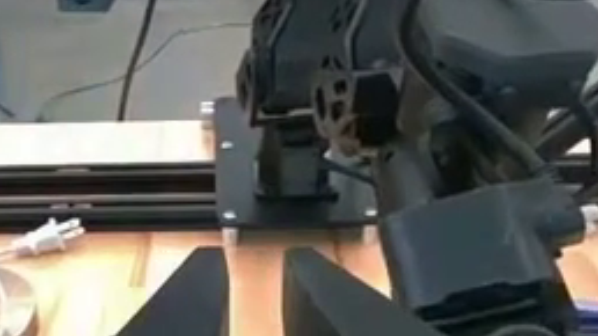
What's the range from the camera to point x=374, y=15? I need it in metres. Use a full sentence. The distance from the camera to point x=374, y=15 is 0.363 m.
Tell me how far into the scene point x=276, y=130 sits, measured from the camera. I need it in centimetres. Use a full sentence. Along the camera's viewing axis, point x=276, y=130 is 56.3 cm out.
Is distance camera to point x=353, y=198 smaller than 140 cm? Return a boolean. true
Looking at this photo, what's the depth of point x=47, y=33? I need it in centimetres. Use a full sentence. Point x=47, y=33 lies at roughly 298.9 cm from the camera.
